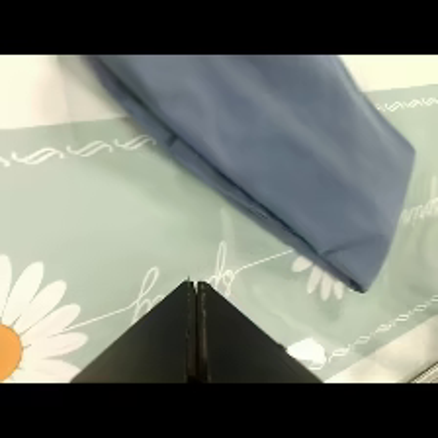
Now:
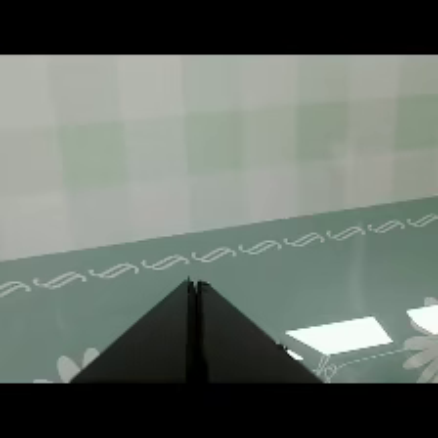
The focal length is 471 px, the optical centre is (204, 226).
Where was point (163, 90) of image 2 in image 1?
out of view
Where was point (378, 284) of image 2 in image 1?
[254, 184]
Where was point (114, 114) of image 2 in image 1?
out of view
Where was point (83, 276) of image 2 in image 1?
out of view
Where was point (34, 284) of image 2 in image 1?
out of view
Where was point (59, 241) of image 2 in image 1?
out of view
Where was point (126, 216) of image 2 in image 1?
out of view
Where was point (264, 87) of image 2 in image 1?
out of view
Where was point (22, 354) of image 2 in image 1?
out of view
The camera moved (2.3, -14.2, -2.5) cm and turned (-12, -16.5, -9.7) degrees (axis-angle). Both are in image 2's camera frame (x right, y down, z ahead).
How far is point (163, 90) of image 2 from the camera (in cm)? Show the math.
In image 1: out of view, so can't triangulate
Estimated depth ≈ 28.9 cm
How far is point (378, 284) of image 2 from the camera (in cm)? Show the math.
In image 1: (254, 184)
Lens distortion: small
With the camera's turn undone = (254, 184) rotated by (12, 16.5, 9.7) degrees = (421, 96)
Parallax in y = 96 − 284 = -188 px
Pixels from centre = 96 − 226 = -130 px
Depth = (focal length × move down − pixels from centre × move ahead) ÷ parallax = (471 × (-14.2) − (-130) × (-2.5)) ÷ (-188) = (-6688.2 − 325) ÷ (-188) = -7013.2 ÷ (-188) = 37.3 cm
